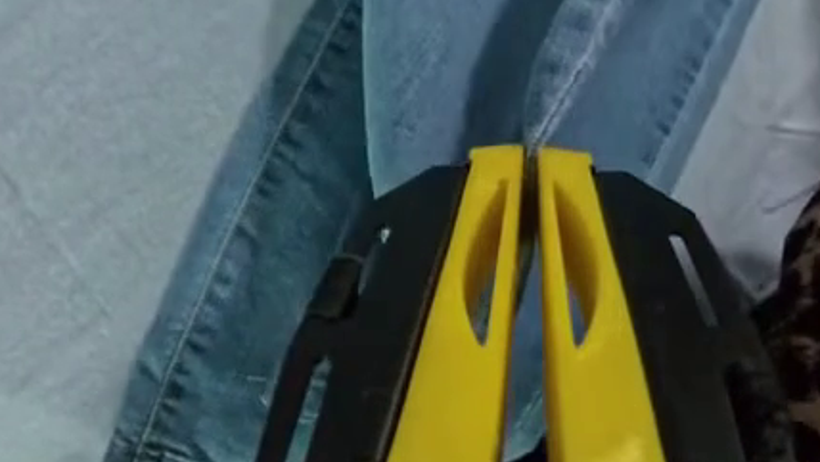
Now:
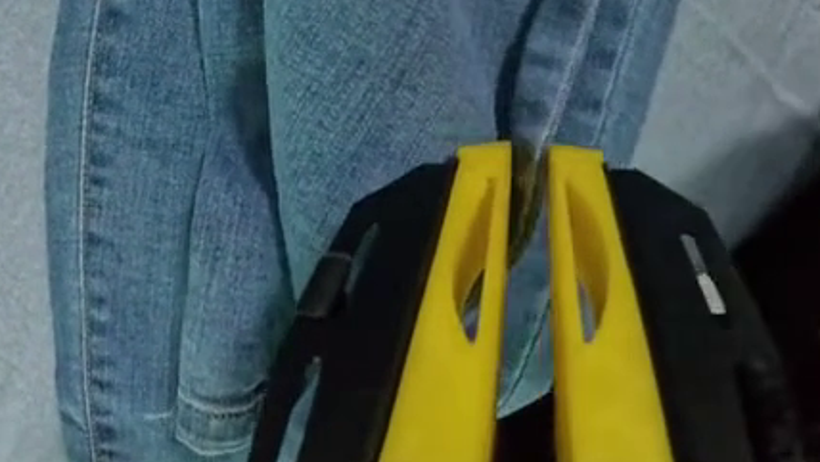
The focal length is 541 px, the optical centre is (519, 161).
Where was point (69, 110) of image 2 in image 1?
[262, 134]
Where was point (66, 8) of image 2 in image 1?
[278, 64]
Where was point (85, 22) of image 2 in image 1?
[292, 82]
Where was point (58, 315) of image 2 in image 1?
[178, 280]
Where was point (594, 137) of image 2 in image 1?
hidden
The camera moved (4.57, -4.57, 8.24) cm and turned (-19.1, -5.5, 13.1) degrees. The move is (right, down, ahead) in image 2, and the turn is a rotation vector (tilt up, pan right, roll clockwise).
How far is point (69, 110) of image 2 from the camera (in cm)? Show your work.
In image 1: (262, 134)
Lens distortion: too large to triangulate
Depth by eye ≈ 14.2 cm
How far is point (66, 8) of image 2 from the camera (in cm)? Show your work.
In image 1: (278, 64)
Lens distortion: too large to triangulate
Depth by eye ≈ 13.9 cm
